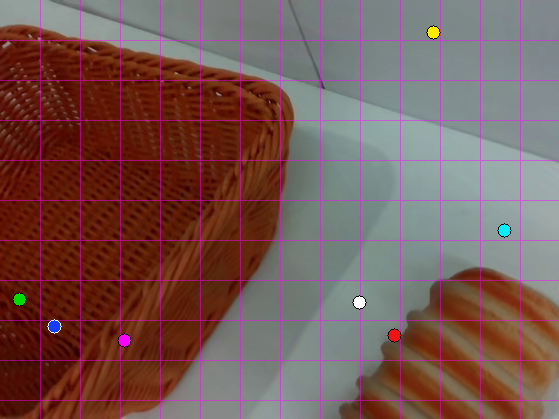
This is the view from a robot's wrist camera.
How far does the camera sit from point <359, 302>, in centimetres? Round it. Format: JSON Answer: {"value_cm": 28}
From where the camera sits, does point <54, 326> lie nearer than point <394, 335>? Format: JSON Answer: {"value": false}
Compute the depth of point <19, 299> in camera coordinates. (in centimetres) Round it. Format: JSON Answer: {"value_cm": 35}
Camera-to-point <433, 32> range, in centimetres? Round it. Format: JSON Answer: {"value_cm": 27}
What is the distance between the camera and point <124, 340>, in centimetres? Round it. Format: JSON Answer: {"value_cm": 20}
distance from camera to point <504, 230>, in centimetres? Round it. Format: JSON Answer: {"value_cm": 27}
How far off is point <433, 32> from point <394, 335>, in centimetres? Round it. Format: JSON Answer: {"value_cm": 15}
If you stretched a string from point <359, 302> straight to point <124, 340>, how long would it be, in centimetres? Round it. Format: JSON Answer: {"value_cm": 13}
